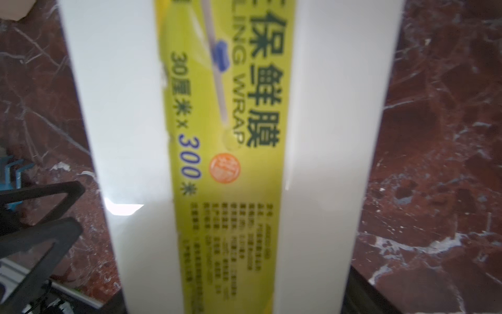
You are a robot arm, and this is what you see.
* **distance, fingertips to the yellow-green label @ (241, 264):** 4.5 cm
